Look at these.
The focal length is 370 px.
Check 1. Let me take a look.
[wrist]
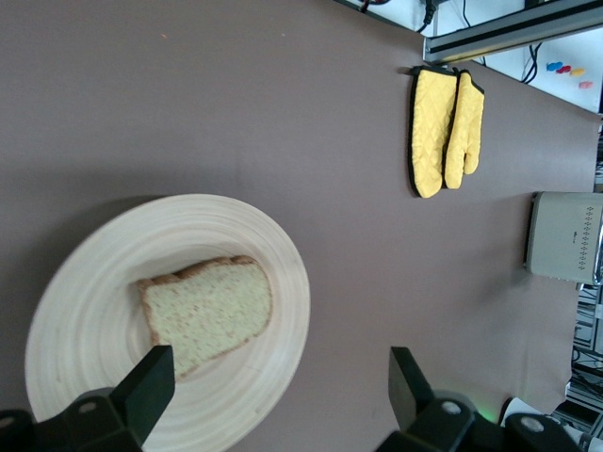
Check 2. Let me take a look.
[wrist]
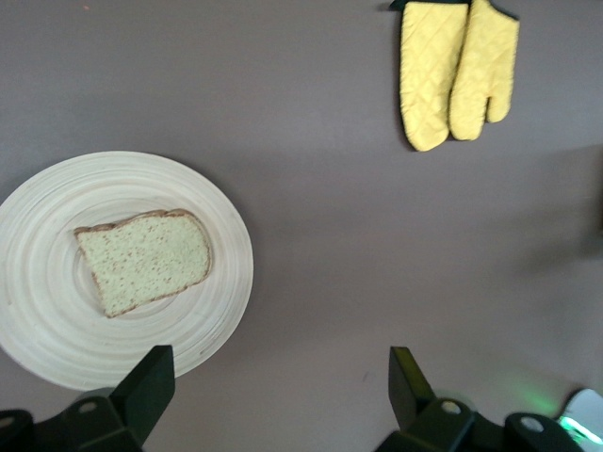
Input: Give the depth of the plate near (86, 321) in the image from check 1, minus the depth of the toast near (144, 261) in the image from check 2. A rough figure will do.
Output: -12 centimetres
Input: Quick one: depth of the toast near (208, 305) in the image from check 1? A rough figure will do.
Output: approximately 40 centimetres
